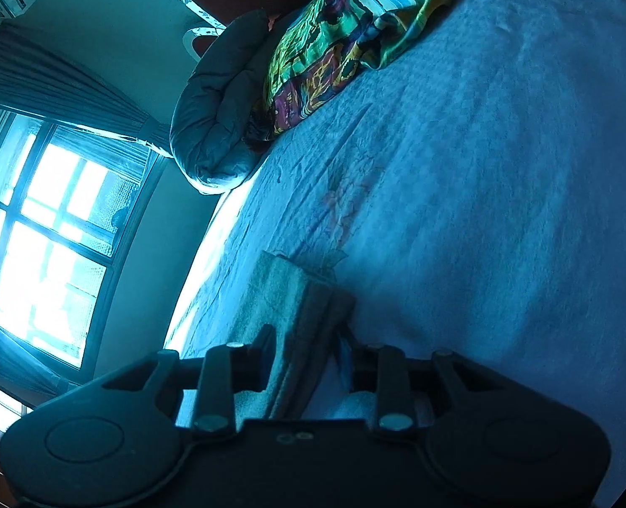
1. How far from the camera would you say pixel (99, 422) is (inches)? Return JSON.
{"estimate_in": 1.9}
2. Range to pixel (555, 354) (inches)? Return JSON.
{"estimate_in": 2.5}
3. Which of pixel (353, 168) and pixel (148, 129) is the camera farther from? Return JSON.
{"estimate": "pixel (148, 129)"}
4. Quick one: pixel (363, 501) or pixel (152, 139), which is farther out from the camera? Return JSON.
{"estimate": "pixel (152, 139)"}
